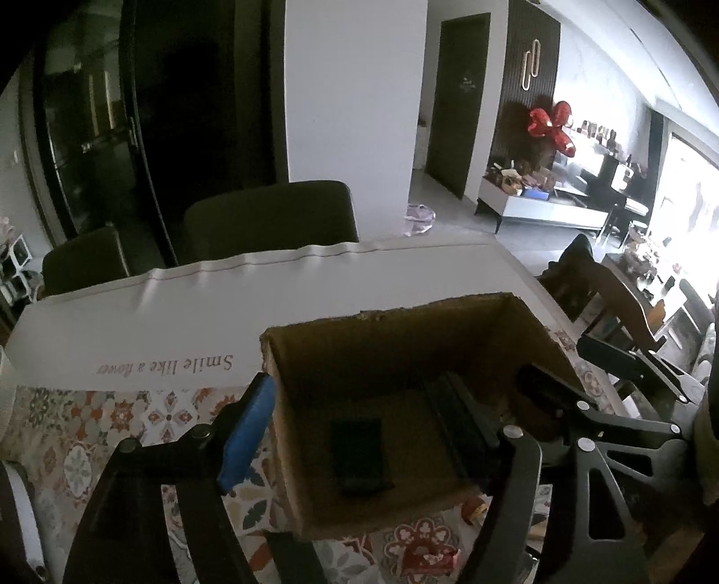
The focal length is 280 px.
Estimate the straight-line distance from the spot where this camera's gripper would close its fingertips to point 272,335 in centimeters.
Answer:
8.8

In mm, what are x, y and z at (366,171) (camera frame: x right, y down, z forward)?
(44, -627, 1191)

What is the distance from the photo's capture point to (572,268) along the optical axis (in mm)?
534

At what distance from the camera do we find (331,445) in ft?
0.85

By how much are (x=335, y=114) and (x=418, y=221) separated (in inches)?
34.73

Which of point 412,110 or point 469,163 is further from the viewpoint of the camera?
point 469,163

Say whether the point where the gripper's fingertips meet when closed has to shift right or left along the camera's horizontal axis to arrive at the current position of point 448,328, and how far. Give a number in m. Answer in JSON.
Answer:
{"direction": "right", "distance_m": 0.085}

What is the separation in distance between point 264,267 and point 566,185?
3249 millimetres

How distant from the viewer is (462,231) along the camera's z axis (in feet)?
6.84

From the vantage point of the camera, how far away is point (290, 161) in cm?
106.2

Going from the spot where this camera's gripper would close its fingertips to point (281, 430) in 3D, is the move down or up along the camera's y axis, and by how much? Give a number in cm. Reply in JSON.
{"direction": "down", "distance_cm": 4.8}

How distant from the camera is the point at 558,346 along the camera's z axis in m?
0.19

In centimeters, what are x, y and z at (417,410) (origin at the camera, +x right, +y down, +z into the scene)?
(7.0, 12.0, 29.6)

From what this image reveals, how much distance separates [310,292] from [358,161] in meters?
0.95

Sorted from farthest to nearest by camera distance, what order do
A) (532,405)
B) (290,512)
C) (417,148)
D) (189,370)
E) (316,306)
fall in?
(417,148), (316,306), (189,370), (532,405), (290,512)

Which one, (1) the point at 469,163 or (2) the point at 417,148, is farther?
(2) the point at 417,148

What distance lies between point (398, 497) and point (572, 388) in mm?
205

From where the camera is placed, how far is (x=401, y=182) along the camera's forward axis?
1272 mm

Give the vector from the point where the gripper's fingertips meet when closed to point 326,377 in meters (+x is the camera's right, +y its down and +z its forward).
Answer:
(-0.027, 0.032, 0.121)

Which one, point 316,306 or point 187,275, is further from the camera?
point 187,275

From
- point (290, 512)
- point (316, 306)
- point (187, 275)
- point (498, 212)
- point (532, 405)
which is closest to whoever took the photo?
point (290, 512)

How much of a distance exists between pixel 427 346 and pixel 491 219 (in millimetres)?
2399

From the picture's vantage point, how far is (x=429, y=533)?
203 mm

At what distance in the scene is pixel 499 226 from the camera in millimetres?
2152

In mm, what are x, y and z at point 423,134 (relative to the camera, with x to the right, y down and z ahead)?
(813, -2062, 2804)

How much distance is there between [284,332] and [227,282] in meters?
0.32

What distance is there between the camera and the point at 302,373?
0.779 ft
